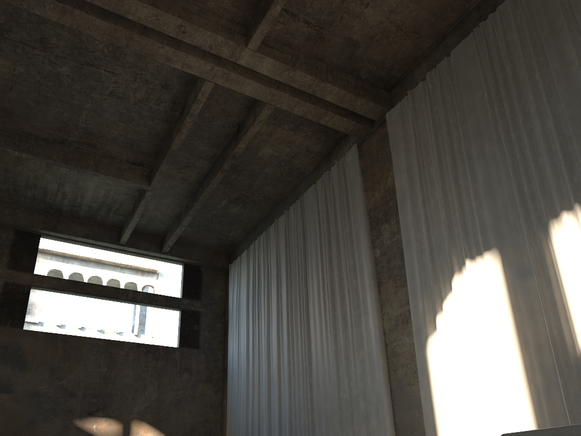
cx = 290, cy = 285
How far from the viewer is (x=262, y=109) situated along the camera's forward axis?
11.1 m

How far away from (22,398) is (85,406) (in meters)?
1.68

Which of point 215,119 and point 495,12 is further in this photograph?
point 215,119

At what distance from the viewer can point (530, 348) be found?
7.06m

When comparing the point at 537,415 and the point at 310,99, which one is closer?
the point at 537,415

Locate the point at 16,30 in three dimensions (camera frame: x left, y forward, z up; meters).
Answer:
(5.32, 9.67, 4.94)

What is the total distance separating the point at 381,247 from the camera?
1072 cm

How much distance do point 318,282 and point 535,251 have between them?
19.5 ft

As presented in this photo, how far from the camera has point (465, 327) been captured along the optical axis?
320 inches

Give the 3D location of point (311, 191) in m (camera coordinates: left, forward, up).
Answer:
(-0.56, 13.58, 2.57)

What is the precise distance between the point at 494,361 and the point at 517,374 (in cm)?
44

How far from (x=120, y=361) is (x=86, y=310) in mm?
28746

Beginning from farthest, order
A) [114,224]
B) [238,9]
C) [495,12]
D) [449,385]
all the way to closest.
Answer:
[114,224]
[238,9]
[495,12]
[449,385]

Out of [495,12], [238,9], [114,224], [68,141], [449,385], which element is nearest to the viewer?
[449,385]

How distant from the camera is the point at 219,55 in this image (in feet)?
31.8

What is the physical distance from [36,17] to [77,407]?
398 inches

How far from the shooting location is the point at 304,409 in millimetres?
11974

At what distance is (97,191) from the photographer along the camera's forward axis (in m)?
14.7

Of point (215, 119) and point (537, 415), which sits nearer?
point (537, 415)

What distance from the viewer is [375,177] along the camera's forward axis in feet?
37.3

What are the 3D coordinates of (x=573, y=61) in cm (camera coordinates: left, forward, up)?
(-412, 726, 327)

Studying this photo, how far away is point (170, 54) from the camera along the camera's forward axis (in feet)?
31.6

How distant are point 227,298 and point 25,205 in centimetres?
712
